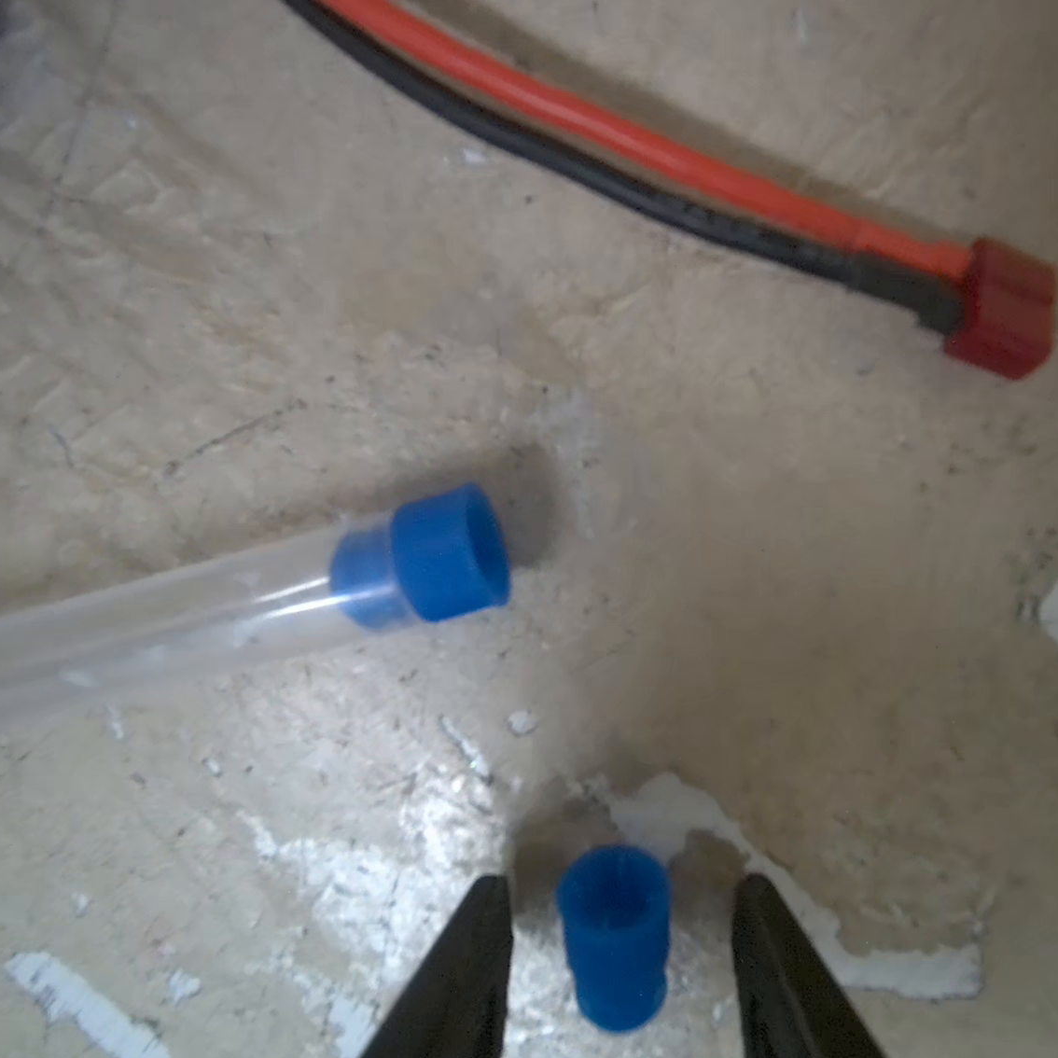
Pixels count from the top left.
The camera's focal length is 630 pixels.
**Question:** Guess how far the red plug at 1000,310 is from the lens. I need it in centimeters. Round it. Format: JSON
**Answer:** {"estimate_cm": 7}

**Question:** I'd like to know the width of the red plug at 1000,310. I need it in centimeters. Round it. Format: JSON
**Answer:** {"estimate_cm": 1}

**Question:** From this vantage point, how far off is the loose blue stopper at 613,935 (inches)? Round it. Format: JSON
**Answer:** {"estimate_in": 3}

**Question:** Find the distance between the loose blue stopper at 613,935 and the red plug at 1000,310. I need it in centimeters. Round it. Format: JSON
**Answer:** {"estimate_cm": 9}

